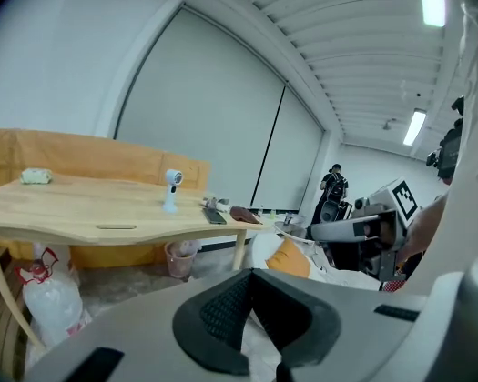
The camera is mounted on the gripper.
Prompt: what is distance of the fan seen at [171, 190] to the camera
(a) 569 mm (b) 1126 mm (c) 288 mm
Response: a

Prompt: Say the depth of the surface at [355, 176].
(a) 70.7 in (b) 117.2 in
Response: b

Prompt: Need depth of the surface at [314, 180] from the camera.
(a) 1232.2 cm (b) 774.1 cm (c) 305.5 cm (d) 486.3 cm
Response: c

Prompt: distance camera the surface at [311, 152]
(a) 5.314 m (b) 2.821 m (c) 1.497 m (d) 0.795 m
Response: b

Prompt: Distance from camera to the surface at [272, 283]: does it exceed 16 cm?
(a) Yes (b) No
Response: b

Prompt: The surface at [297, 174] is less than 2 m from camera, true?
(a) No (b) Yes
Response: a

